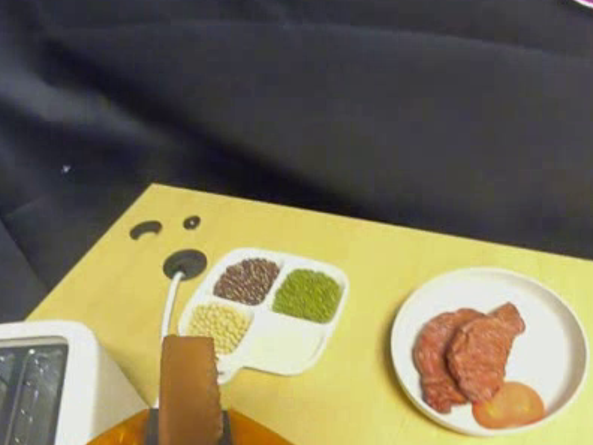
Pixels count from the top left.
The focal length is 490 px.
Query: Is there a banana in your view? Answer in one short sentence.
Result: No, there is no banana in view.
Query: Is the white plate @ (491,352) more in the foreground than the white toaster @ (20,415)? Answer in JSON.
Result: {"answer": false}
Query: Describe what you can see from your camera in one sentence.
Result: A light wooden table in front of a dark cloth holds a plate of meat with a tomato slice, a divided white tray of beans, and part of a white toaster.
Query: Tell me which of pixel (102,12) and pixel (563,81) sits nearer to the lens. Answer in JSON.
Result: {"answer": "pixel (563,81)"}
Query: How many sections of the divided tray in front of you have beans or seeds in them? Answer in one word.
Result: Three
